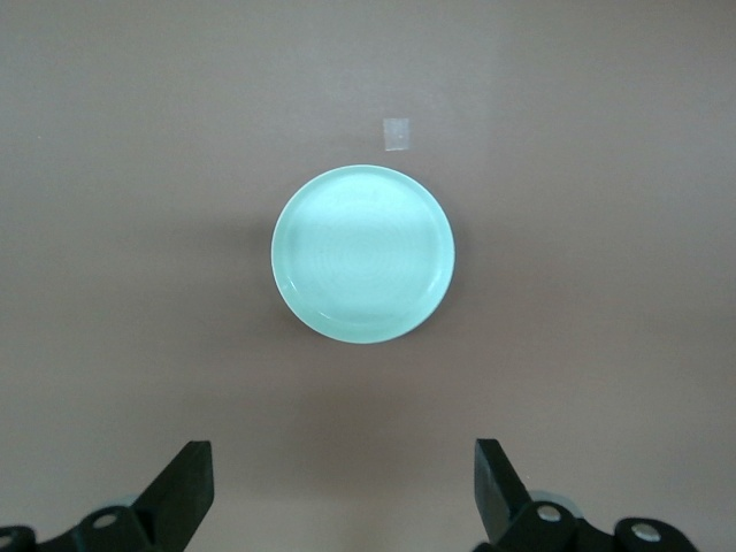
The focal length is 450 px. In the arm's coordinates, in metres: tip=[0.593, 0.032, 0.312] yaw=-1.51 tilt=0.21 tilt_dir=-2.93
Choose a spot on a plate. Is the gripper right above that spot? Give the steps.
Plate: at (363, 246)
Where the gripper would land: (351, 253)
Offset right in the image ≈ 0.013 m
Offset up in the image ≈ 0.007 m
Image right, in the arm's axes = (cos(yaw), sin(yaw)) = (cos(-1.51), sin(-1.51)) = (0.061, -0.998)
Image up, in the arm's axes = (-sin(yaw), cos(yaw)) = (0.998, 0.061)
Move = offset right · image right + offset up · image up = 0.013 · (0.061, -0.998) + 0.007 · (0.998, 0.061) = (0.008, -0.013) m
Goal = tip + move = (0.593, 0.032) + (0.008, -0.013) = (0.601, 0.019) m
Distance to move = √(0.008² + (-0.013)²) = 0.015 m
Lined up (within 0.02 m)? 0.015 < 0.02, so yes
